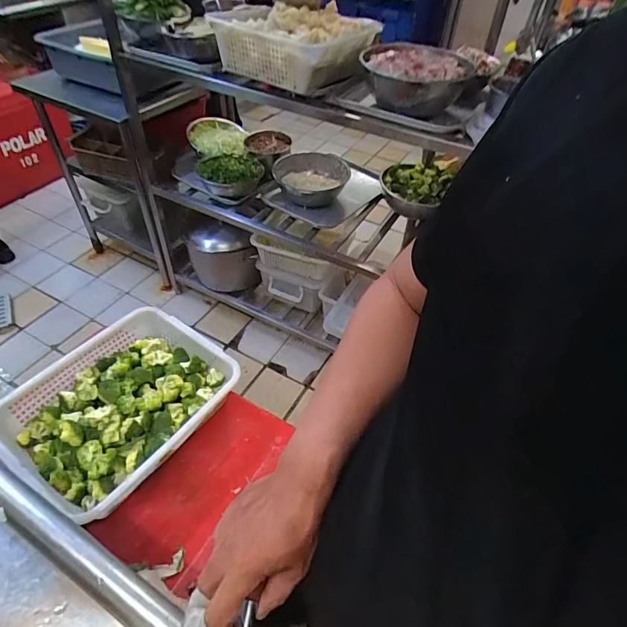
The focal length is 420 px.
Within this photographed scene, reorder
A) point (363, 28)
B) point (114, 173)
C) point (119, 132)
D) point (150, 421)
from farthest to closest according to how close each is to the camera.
1. point (114, 173)
2. point (119, 132)
3. point (363, 28)
4. point (150, 421)

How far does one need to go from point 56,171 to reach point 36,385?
1.635 metres

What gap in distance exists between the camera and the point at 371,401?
16.47 inches

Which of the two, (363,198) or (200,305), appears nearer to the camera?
(363,198)

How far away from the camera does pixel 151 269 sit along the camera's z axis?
1993 mm

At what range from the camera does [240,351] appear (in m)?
1.807

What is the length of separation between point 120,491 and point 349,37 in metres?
1.090

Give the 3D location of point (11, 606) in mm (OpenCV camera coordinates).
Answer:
(-368, 358, 517)

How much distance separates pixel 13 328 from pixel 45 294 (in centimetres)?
19.4

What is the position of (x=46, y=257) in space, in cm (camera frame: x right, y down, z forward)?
(-122.4, -25.8, 194.4)

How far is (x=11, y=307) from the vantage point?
173.1 centimetres

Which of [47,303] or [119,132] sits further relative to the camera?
[47,303]

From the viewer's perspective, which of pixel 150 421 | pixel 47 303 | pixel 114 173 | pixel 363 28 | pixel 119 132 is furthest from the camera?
pixel 47 303

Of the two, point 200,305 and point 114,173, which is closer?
point 114,173

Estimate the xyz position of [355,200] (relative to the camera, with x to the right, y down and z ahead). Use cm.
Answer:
(15.5, -41.5, 156.1)

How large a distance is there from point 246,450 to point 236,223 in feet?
2.579

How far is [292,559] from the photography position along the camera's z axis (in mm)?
374

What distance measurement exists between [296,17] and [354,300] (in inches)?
33.74

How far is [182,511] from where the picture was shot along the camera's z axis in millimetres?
826

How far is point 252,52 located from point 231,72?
131 mm

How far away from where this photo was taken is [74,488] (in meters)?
0.802

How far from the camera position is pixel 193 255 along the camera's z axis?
159.7 cm

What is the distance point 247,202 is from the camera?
1.503 meters
